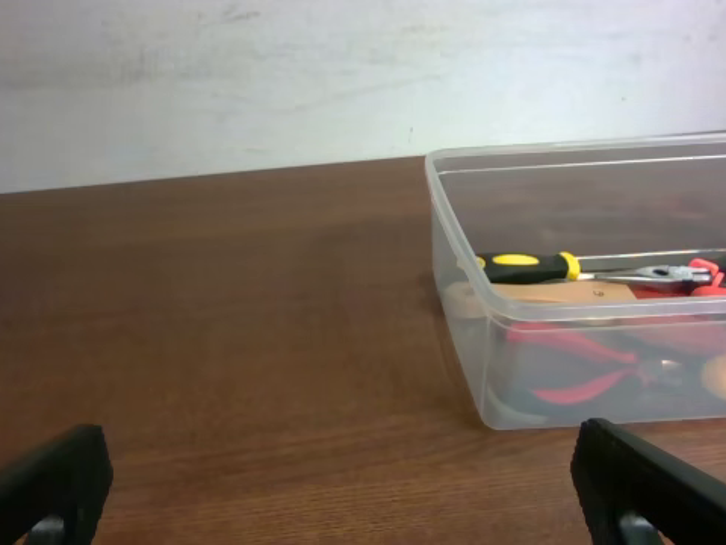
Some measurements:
Measured from the camera, the container at <651, 202> is 38.2 cm away.
To line the gripper up with the container at <651, 202>, it needs to move 23.9 cm right.
Compared with the jaws, the yellow-handled screwdriver at <510, 267> is off to the right.
Along the tool axis, the yellow-handled screwdriver at <510, 267> sits beyond the tool tip by 26.0 cm.
